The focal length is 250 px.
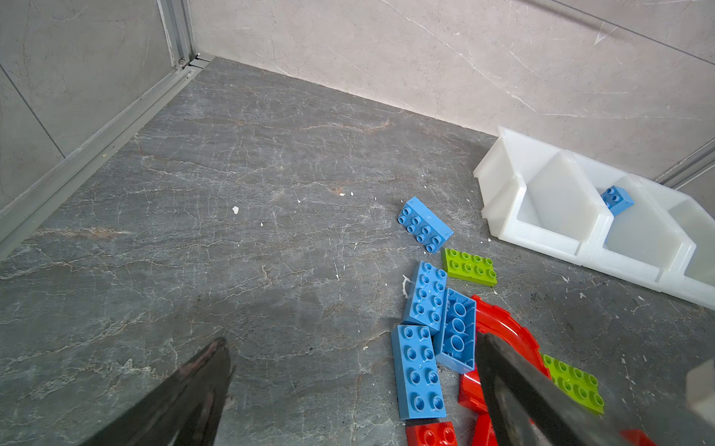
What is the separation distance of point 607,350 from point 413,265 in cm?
24.3

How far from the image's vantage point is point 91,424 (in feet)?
0.54

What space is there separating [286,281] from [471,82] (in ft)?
1.71

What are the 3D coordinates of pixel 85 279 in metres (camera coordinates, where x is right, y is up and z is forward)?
(-0.225, -0.044, 0.208)

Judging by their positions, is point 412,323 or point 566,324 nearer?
point 412,323

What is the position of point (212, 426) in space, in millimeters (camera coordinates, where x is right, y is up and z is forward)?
(-48, -63, 86)

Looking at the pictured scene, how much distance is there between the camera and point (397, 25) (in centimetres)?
44.8

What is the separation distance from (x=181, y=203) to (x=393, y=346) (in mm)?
258

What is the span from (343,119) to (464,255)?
0.29 metres

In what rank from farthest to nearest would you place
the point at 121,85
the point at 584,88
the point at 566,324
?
the point at 584,88, the point at 121,85, the point at 566,324

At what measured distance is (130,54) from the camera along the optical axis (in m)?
0.38

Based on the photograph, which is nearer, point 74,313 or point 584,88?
point 74,313

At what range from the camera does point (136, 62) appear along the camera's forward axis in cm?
39.0

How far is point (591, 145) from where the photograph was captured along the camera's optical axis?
1.991 feet

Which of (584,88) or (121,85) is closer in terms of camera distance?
(121,85)

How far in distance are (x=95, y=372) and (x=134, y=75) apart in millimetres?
421

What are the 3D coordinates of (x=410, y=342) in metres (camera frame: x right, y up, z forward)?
(0.048, -0.099, 0.230)

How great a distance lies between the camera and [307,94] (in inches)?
18.13

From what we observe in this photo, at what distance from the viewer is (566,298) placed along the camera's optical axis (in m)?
0.33

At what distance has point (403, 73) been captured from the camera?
1.656 ft

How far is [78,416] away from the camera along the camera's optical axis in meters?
0.17

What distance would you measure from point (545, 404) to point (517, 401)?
0.044ft

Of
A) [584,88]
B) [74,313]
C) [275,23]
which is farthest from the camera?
[584,88]
